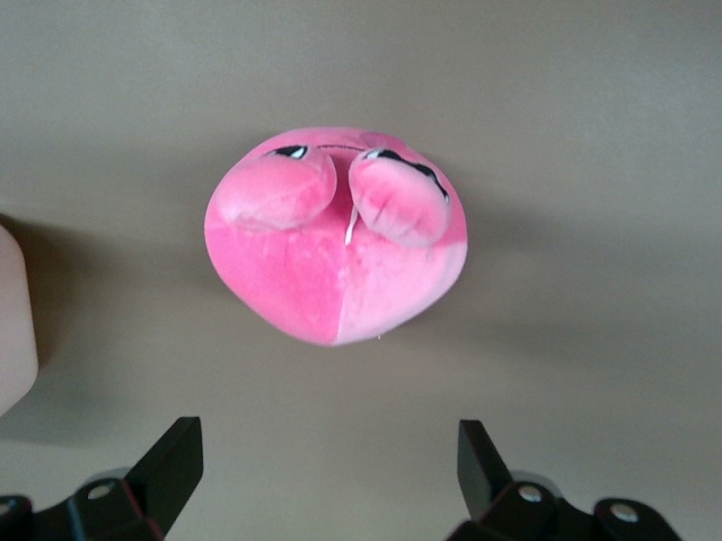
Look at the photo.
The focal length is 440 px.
Query: How far ahead of the fingertips is the toy @ 336,228, measured along the gripper's pointing direction?
[1] 8.2cm
[2] 4.5cm
[3] 1.4cm
[4] 2.5cm
Result: [1] 8.2cm
Query: Going by the picture from the wrist, should the gripper shift up or shift down to point at the toy @ 336,228?
[1] up
[2] down
Result: [1] up
